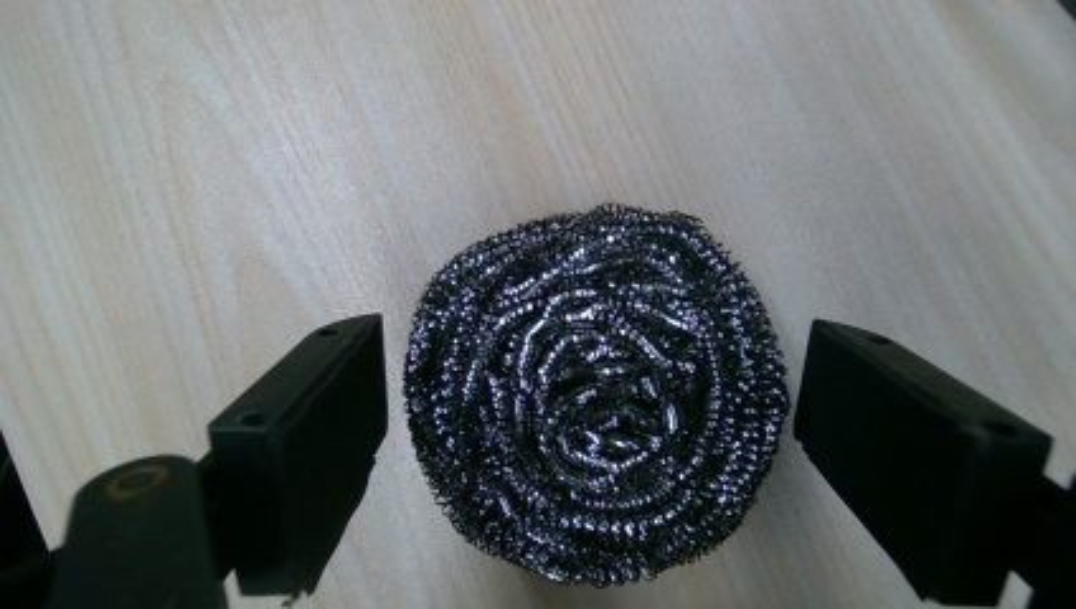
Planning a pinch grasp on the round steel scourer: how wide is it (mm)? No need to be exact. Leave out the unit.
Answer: 56
